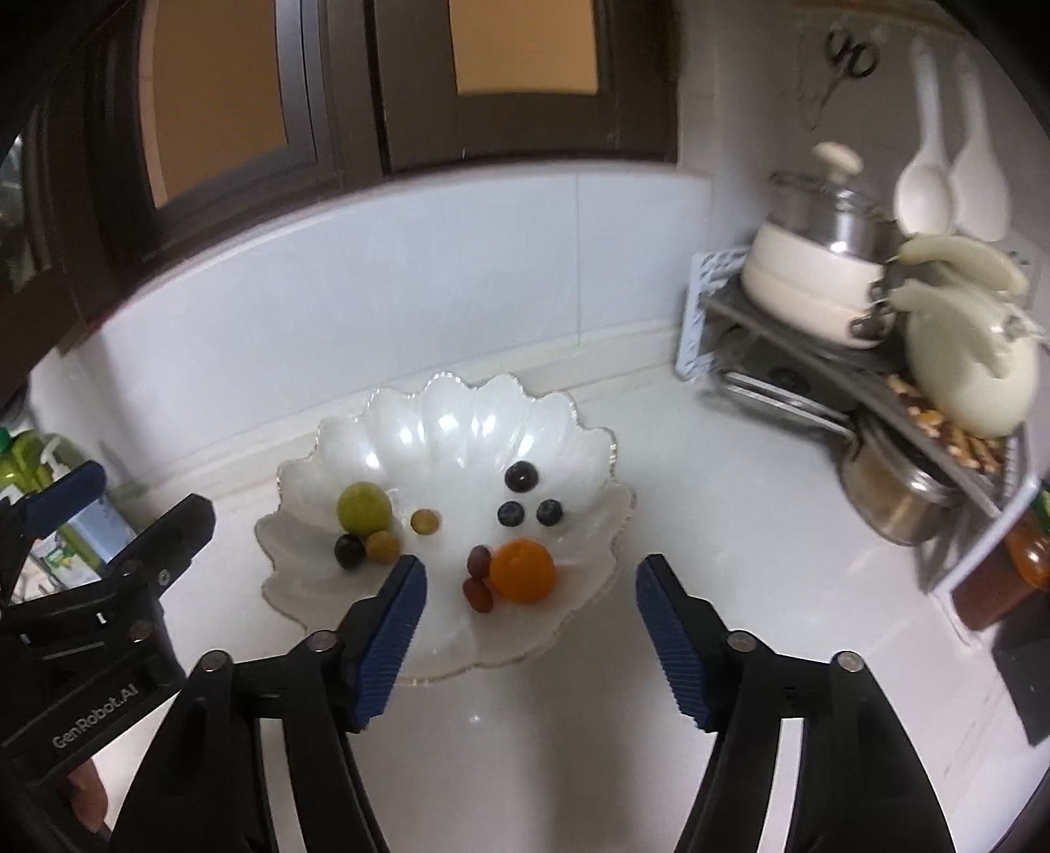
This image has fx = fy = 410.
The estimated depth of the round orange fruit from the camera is 26.0 centimetres.
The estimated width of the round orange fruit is 4.5 centimetres.
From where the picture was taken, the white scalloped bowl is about 38.0 centimetres away.
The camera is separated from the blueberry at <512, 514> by 31.9 centimetres.
